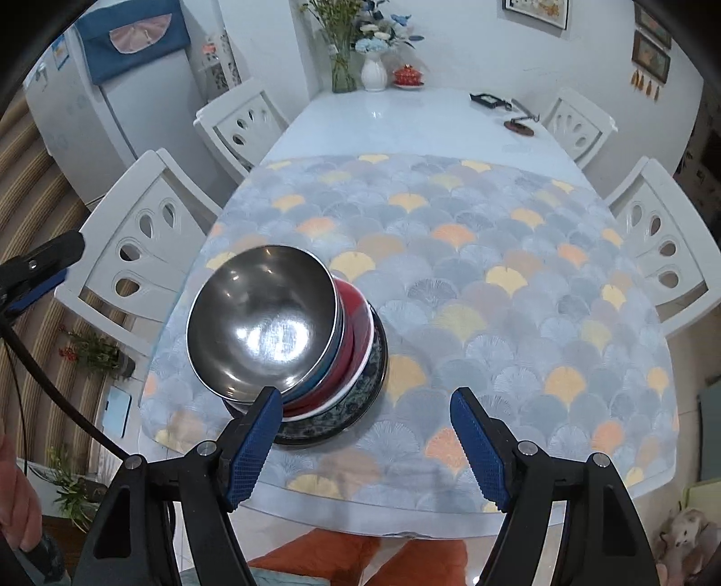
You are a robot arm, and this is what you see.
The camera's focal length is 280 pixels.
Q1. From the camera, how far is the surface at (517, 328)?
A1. ~10.9 in

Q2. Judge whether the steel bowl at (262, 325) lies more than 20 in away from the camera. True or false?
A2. False

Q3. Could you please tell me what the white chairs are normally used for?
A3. Sitting on.

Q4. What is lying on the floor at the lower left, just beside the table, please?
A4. It is a flat, pale blue rectangular object that looks like a phone.

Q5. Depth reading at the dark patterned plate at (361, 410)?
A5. ~9.2 in

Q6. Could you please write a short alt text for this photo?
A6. A gripper reaches over a dining table with a scallop-patterned cover and a stack of dishes.

